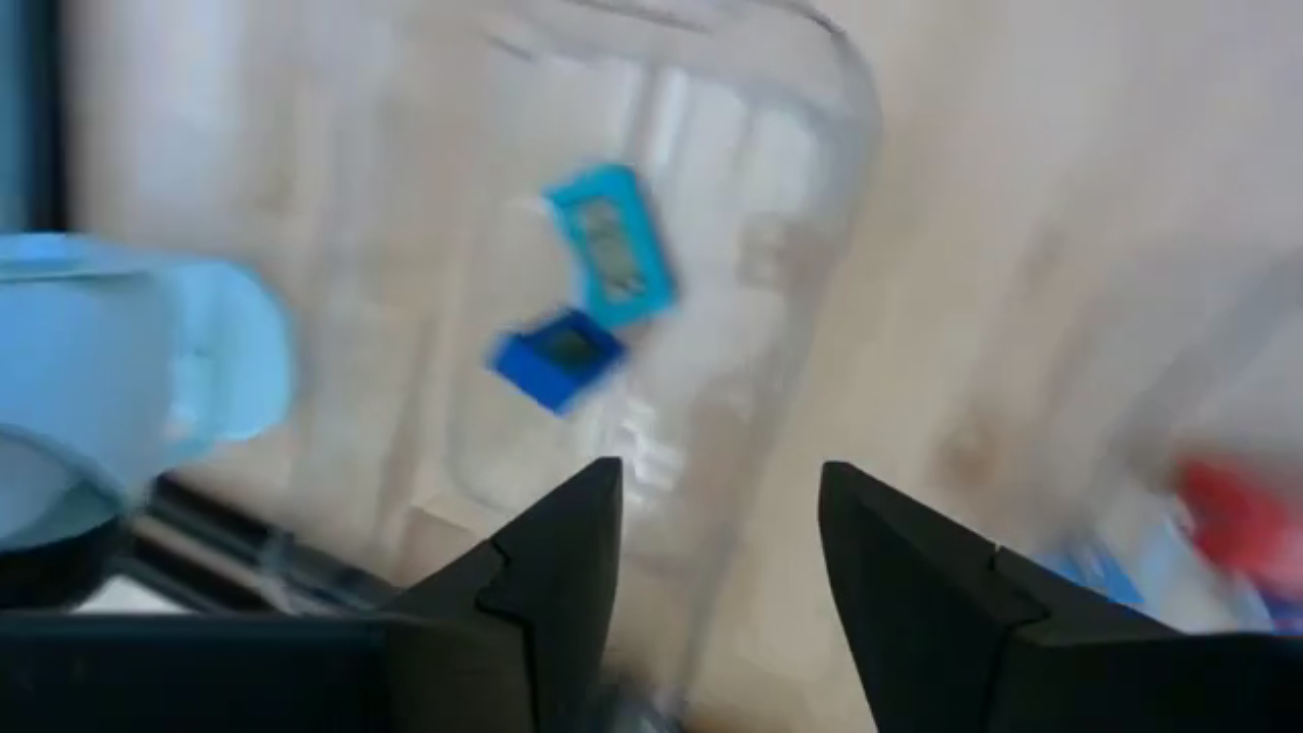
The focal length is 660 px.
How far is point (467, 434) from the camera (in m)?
0.341
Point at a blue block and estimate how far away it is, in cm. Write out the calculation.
Pixel: (554, 357)
Edges: (531, 331), (589, 388)
Apparent size = sqrt((589 - 531)^2 + (388 - 331)^2) = 81 px
Actual size: about 3.3 cm
Depth = focal length * actual size / apparent size = 660 * 3.3 / 81 = 26.9 cm
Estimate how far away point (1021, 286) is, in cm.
25.4
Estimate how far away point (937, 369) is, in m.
0.270
